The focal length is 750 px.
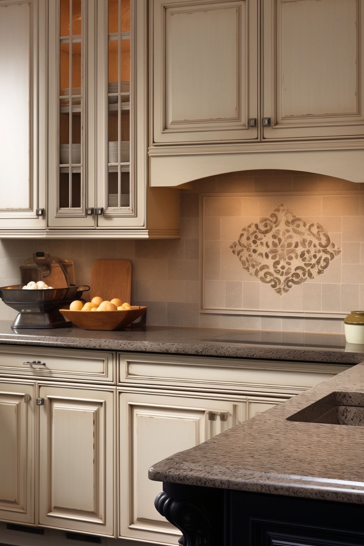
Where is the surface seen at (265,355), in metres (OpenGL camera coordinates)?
(0.32, -0.31, -2.88)

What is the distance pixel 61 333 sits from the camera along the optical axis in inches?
132

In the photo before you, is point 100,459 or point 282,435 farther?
point 100,459

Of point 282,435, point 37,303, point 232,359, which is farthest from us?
point 37,303

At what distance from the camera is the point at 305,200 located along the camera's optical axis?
340 cm

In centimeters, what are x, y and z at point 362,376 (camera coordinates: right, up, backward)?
(55, -32, -231)

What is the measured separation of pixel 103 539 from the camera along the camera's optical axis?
3.34 meters

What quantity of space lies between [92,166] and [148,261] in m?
0.56

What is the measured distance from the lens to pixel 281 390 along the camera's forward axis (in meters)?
2.88

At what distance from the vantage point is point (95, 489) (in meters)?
3.20

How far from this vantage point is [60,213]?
11.5 feet

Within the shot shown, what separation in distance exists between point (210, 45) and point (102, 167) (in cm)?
73

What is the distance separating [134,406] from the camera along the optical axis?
3133 millimetres

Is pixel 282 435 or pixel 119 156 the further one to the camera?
pixel 119 156

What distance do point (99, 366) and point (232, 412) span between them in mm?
612

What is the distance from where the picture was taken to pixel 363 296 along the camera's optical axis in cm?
331

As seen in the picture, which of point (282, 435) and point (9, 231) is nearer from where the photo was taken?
point (282, 435)

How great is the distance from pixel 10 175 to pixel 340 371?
1.85m

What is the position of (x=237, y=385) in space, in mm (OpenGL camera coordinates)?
(217, -443, -2953)

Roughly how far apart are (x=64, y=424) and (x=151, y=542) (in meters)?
0.61

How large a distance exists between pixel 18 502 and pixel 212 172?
5.55 feet

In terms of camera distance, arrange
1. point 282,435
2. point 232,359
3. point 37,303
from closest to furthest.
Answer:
point 282,435 < point 232,359 < point 37,303

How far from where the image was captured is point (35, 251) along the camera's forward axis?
395cm
